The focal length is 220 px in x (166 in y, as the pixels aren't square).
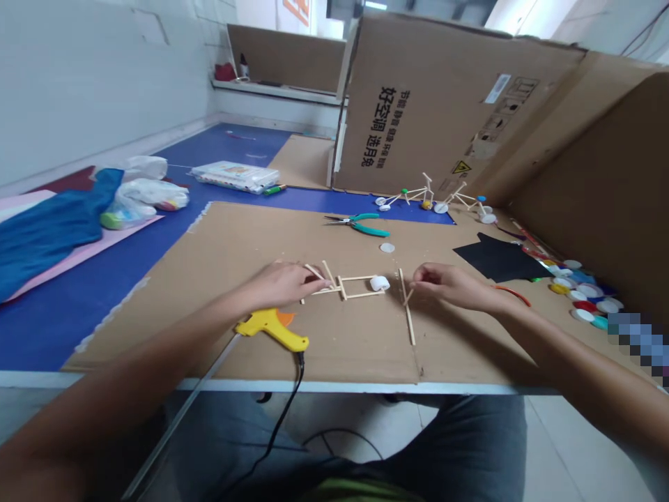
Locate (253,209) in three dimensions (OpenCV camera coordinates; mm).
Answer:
(-197, -136, 544)

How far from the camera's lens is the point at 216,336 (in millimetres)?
273

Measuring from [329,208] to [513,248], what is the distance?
506 mm

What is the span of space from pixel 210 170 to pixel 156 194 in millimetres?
203

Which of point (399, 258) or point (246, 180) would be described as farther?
point (246, 180)

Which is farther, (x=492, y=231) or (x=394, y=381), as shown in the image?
(x=492, y=231)

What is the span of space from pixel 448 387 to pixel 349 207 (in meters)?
0.568

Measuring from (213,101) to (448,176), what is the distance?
48.06 inches

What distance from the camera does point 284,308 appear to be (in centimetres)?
35.5

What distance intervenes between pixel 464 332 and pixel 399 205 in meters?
0.506

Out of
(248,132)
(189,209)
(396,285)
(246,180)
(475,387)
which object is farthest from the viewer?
(248,132)

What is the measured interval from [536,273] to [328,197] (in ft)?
1.980

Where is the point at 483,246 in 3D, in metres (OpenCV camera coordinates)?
(0.385, -0.016, 0.547)

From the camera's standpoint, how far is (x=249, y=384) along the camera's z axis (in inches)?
11.40

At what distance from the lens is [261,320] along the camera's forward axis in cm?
32.8

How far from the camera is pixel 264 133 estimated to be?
1.041 m

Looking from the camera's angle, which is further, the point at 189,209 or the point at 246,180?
the point at 246,180

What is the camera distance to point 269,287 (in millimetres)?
293

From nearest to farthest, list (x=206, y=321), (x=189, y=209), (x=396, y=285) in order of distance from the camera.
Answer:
(x=206, y=321) < (x=396, y=285) < (x=189, y=209)

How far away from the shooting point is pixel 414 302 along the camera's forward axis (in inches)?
15.67

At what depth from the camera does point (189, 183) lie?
2.209 feet

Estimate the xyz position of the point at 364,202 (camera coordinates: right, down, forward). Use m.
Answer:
(0.094, -0.200, 0.676)

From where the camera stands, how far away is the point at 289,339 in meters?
0.302
